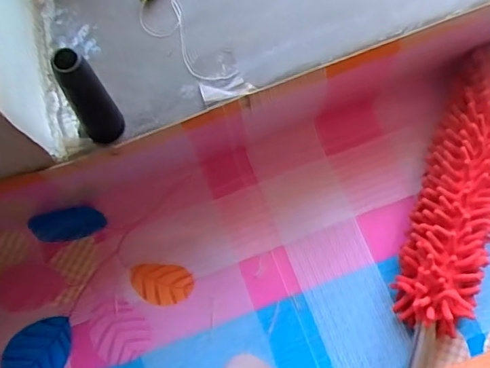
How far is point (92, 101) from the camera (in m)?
0.418
